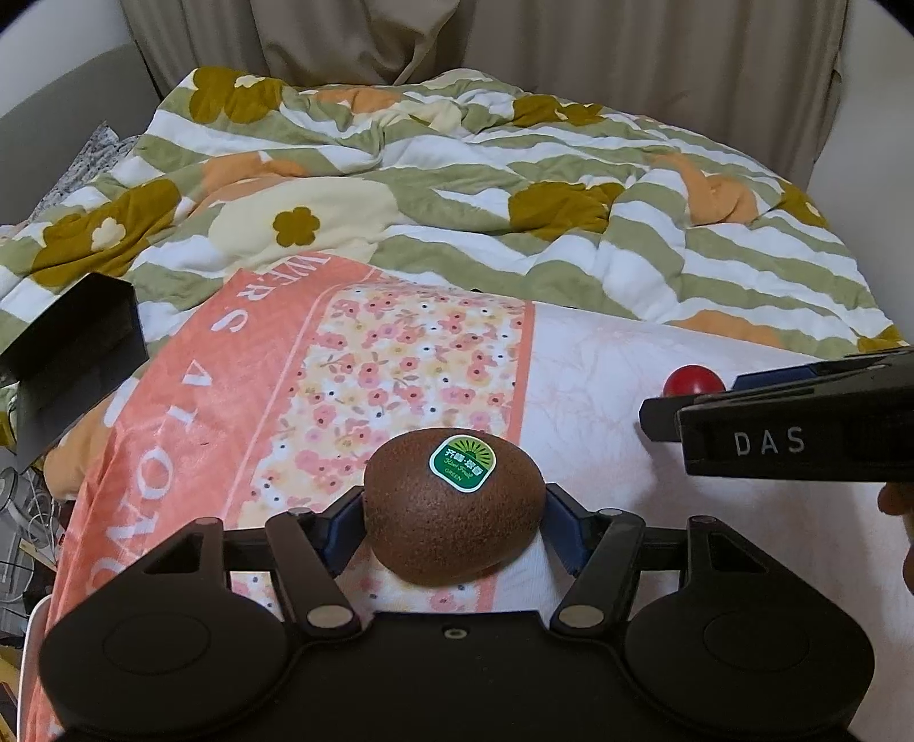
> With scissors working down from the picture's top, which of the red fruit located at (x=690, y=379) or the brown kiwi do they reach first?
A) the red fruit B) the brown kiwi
A)
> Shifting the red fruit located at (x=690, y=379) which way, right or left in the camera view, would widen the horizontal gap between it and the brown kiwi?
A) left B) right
B)
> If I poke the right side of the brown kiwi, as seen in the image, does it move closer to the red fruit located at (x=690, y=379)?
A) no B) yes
A)
